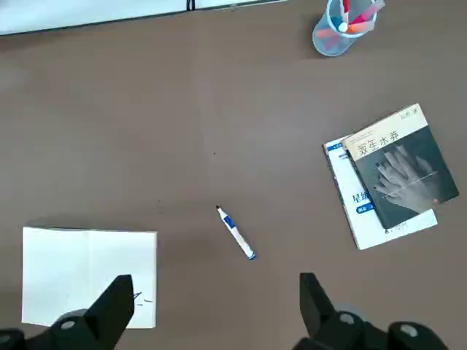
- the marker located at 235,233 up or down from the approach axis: Down.
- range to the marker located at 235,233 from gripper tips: 44.7 cm.
